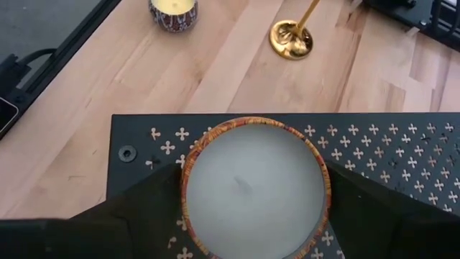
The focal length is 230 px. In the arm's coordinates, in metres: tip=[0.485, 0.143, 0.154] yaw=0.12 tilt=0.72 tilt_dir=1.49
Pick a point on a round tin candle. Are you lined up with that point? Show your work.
Round tin candle: pixel (253, 183)
Going straight down, the gripper lands at: (250, 171)
Offset right in the image: about -0.003 m
Offset up in the image: about -0.007 m
Image right, in the arm's axes = (cos(yaw), sin(yaw)) = (cos(0.12), sin(0.12)) = (0.993, 0.120)
Image up, in the arm's axes = (-sin(yaw), cos(yaw)) = (-0.120, 0.993)
Move = offset right * image right + offset up * image up = -0.003 * (0.993, 0.120) + (-0.007) * (-0.120, 0.993) = (-0.002, -0.007) m
Goal = tip + move = (0.485, 0.143) + (-0.002, -0.007) = (0.483, 0.136) m
Distance to move = sqrt((-0.002)^2 + (-0.007)^2) = 0.007 m
Lined up (within 0.02 m)? 0.007 < 0.02, so yes
